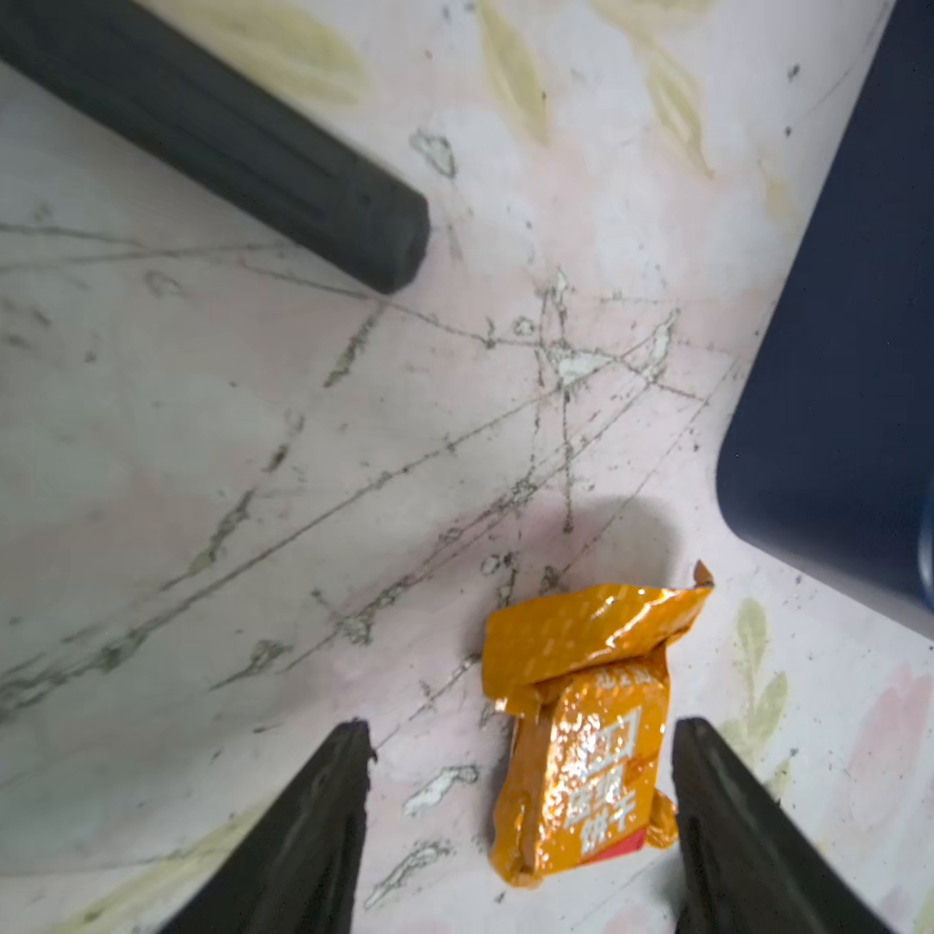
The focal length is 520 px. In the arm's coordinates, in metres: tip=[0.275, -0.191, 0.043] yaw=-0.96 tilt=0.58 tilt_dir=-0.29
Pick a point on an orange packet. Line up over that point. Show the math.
Orange packet: pixel (576, 650)
Spot straight below the gripper: (478, 692)
Error right in the picture ≈ 0.019 m
Error up in the picture ≈ 0.009 m
Picture right, in the arm's axes = (cos(yaw), sin(yaw)) = (cos(-0.96), sin(-0.96)) = (0.574, -0.819)
Picture up, in the arm's axes = (-sin(yaw), cos(yaw)) = (0.819, 0.574)
Move = error right × picture right + error up × picture up = 0.019 × (0.574, -0.819) + 0.009 × (0.819, 0.574) = (0.018, -0.010) m
Target = tip + move = (0.275, -0.191) + (0.018, -0.010) = (0.293, -0.201) m
Distance to move = √(0.018² + (-0.010)²) = 0.021 m
Lined up to begin with (within 0.02 m)? 0.021 ≥ 0.02, so no
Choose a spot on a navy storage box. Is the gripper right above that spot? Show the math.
Navy storage box: pixel (903, 342)
Spot straight below the gripper: (478, 692)
Error right in the picture ≈ 0.089 m
Error up in the picture ≈ 0.071 m
Picture right, in the arm's axes = (cos(yaw), sin(yaw)) = (cos(-0.96), sin(-0.96)) = (0.574, -0.819)
Picture up, in the arm's axes = (-sin(yaw), cos(yaw)) = (0.819, 0.574)
Move = error right × picture right + error up × picture up = 0.089 × (0.574, -0.819) + 0.071 × (0.819, 0.574) = (0.109, -0.032) m
Target = tip + move = (0.275, -0.191) + (0.109, -0.032) = (0.384, -0.223) m
Distance to move = √(0.109² + (-0.032)²) = 0.114 m
Lined up (within 0.02 m)? 0.114 ≥ 0.02, so no
